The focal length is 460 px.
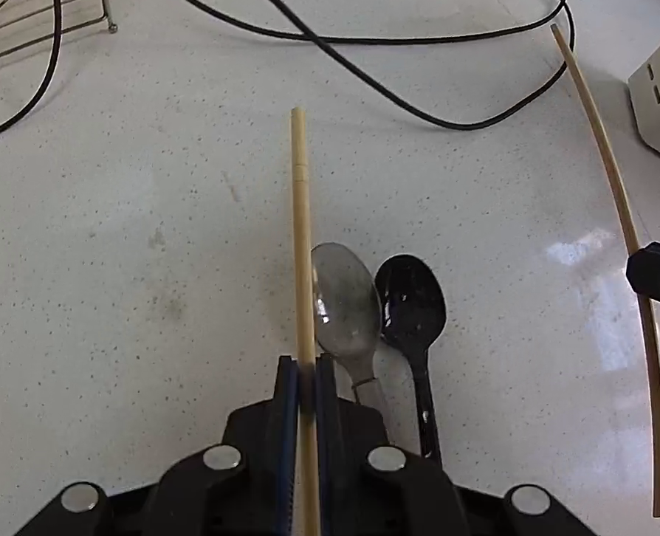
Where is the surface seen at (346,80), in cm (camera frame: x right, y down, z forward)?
(1.0, -10.8, 24.5)

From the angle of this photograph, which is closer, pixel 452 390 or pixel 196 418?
pixel 196 418

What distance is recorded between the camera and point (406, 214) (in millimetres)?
222

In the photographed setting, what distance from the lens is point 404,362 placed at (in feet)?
0.645

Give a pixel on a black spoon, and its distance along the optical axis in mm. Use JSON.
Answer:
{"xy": [410, 307], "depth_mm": 193}

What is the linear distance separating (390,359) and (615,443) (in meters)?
0.146

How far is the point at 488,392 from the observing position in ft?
0.655

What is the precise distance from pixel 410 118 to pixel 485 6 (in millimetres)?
158

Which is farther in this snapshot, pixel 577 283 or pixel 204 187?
pixel 577 283

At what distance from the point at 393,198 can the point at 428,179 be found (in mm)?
25

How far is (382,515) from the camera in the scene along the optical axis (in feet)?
0.230

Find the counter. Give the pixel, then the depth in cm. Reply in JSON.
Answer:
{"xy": [23, 247], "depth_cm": 17.9}

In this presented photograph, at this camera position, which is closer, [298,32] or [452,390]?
[452,390]

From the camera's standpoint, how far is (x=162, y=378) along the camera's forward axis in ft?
0.574

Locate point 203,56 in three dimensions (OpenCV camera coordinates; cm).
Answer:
(-7.2, -12.1, 23.3)

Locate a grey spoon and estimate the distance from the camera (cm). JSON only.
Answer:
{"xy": [346, 307], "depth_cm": 18.9}

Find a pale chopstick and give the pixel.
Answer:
(300, 238)

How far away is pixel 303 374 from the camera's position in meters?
0.123

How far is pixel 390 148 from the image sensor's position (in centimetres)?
23.4

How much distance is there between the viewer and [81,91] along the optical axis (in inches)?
8.34

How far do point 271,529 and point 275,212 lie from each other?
0.524 feet
